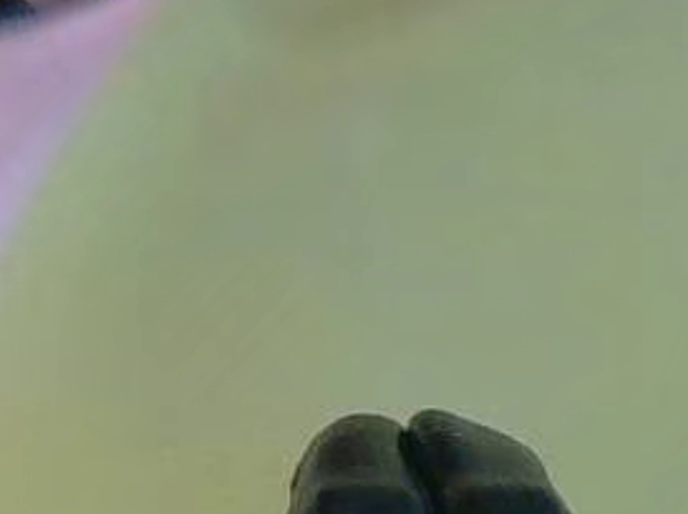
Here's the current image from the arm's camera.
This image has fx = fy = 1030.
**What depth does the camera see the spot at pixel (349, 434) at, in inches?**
That's 3.7 in.

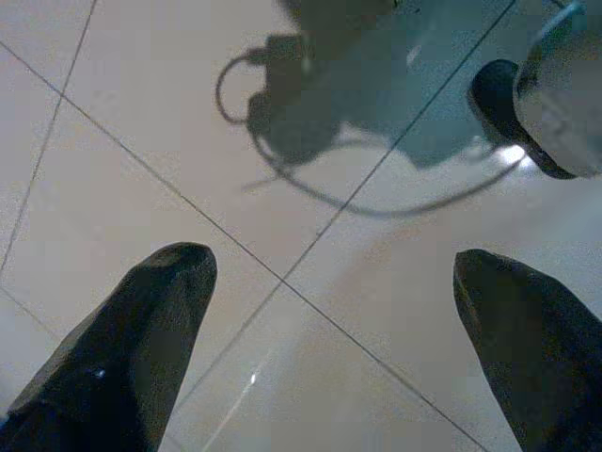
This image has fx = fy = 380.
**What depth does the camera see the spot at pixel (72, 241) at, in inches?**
That's 31.7 in.

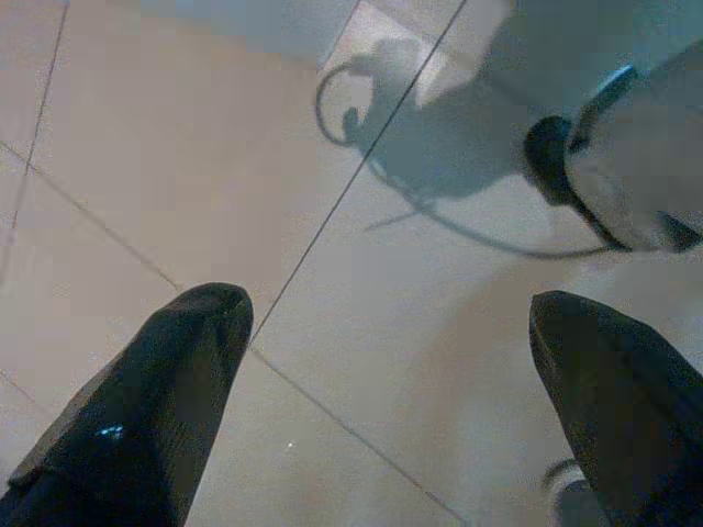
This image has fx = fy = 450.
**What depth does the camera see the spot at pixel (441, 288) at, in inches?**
That's 24.3 in.

